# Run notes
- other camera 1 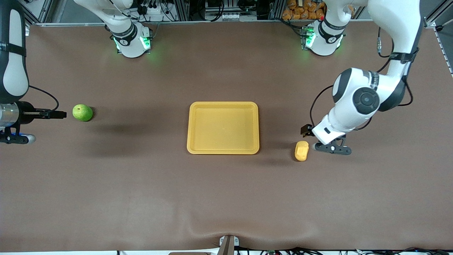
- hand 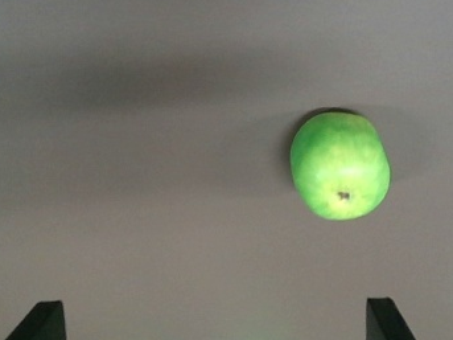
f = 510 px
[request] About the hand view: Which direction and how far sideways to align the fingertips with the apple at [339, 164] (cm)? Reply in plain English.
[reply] Estimate: 7.9 centimeters to the right.
